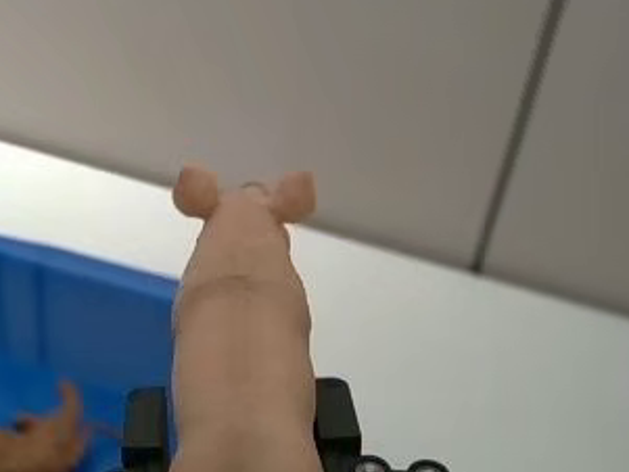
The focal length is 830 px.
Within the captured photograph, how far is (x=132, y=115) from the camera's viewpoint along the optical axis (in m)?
0.546

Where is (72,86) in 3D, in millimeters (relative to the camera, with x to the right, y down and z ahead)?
(-166, -103, 546)

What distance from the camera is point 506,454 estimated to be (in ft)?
1.353

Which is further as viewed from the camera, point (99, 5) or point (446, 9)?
point (99, 5)

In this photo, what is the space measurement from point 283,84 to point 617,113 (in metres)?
0.188

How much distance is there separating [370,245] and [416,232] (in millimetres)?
32

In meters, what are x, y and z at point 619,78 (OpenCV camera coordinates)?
(0.159, -0.084, 0.451)

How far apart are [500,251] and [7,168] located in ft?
1.072

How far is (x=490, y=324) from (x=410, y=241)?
0.274ft

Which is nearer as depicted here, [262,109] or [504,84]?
[504,84]

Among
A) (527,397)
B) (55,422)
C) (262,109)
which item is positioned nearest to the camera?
(55,422)

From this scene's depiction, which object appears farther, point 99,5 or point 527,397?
point 99,5

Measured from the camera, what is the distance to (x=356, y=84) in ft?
1.614

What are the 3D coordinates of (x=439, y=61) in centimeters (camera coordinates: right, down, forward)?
(6.9, -9.9, 47.2)

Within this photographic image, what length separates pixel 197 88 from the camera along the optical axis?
1.712ft

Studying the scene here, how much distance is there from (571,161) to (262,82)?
186 millimetres

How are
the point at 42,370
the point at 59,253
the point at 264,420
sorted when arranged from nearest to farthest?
the point at 264,420
the point at 59,253
the point at 42,370

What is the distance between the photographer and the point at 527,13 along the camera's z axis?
445mm

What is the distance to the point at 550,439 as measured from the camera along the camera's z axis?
424mm

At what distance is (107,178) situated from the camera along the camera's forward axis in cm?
54.4

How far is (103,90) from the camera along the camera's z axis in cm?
54.2

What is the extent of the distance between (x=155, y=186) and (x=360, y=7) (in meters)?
0.181

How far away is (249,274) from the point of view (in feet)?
0.527
